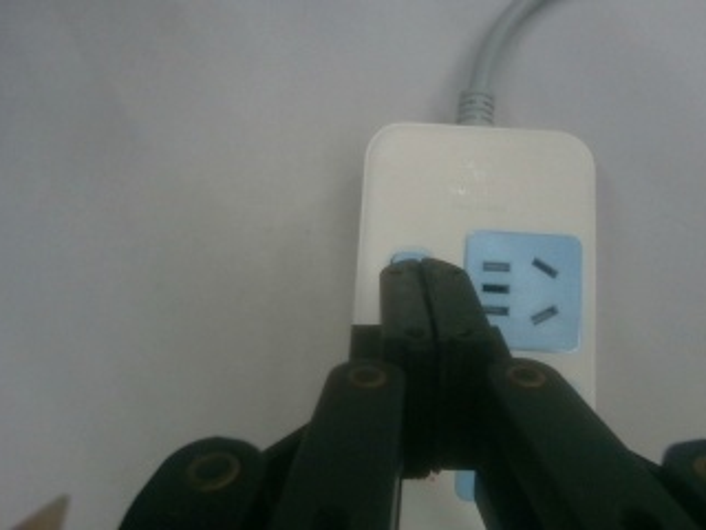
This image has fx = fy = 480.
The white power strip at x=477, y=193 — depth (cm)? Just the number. 14.3
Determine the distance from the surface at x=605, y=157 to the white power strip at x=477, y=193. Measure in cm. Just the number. 6.5
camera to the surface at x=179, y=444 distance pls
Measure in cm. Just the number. 16.6
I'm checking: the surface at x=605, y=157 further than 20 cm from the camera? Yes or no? No
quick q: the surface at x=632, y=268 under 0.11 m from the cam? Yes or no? No
